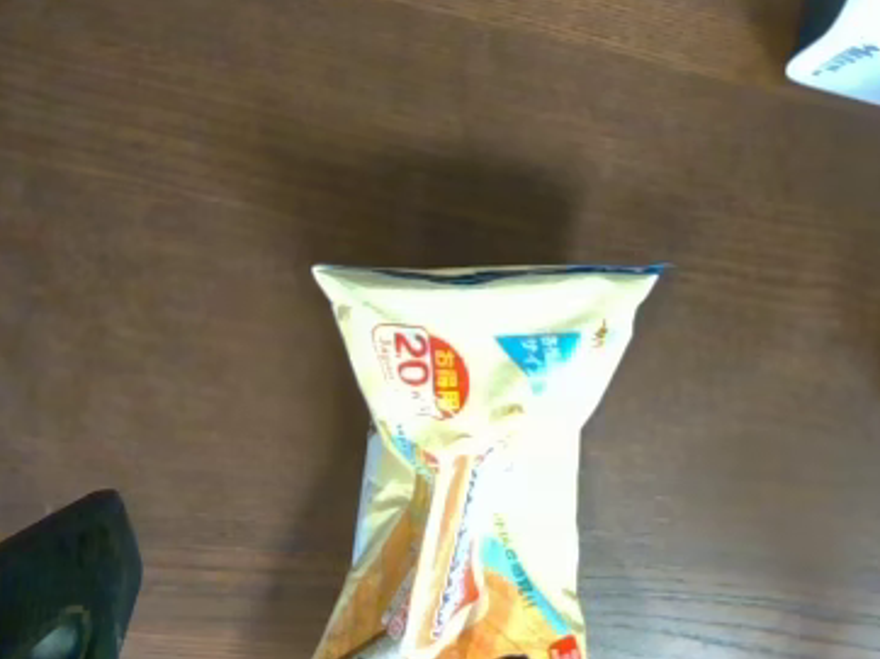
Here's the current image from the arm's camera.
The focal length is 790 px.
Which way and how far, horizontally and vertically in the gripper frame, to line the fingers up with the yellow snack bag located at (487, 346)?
left by 15 millimeters and down by 84 millimeters
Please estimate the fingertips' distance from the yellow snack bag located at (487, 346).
191 millimeters
